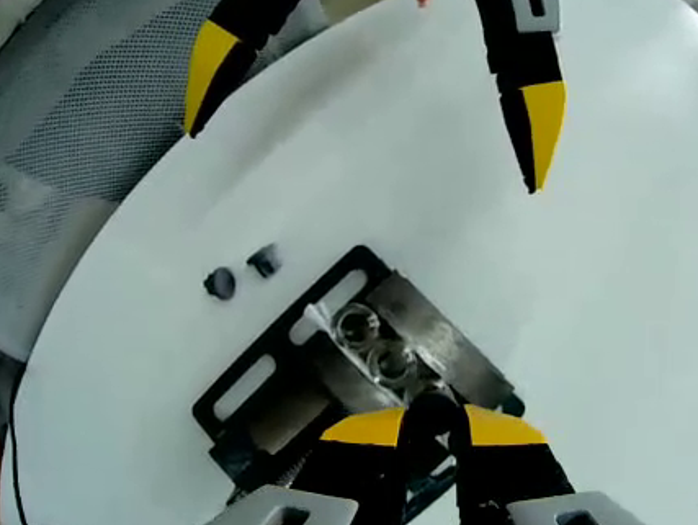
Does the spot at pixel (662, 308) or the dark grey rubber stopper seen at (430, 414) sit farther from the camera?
spot at pixel (662, 308)
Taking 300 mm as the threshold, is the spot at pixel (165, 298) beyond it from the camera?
no
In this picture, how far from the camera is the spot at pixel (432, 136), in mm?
214
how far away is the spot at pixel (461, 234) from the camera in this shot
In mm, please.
198
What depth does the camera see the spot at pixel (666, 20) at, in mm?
228
